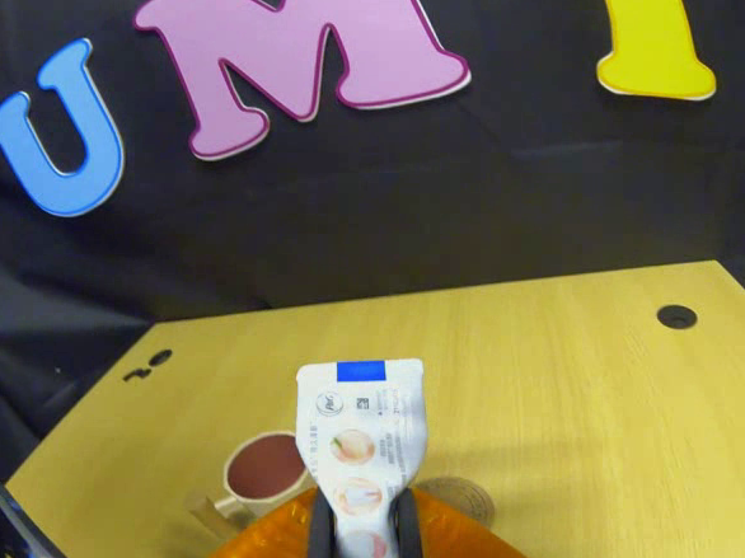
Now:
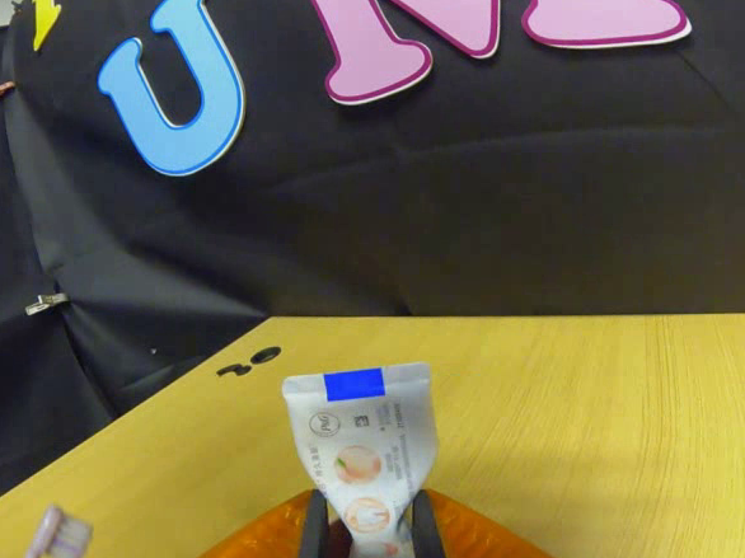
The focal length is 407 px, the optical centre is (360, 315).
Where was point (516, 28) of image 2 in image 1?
[331, 95]
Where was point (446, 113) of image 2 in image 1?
[283, 161]
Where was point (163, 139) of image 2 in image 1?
[52, 185]
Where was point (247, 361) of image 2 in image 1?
[146, 365]
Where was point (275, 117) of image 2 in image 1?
[148, 169]
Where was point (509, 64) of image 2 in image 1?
[326, 123]
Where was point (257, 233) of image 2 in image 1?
[139, 257]
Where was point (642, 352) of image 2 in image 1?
[445, 319]
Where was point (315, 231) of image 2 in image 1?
[187, 253]
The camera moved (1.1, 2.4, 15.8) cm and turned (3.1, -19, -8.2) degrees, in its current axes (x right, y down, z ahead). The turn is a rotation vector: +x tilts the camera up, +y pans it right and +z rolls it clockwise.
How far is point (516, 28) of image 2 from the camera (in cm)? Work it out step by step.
Match in image 1: (331, 95)
Lens distortion: too large to triangulate
Estimated depth ≈ 25.8 cm
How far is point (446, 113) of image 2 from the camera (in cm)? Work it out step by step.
Match in image 1: (283, 161)
Lens distortion: too large to triangulate
Estimated depth ≈ 35.4 cm
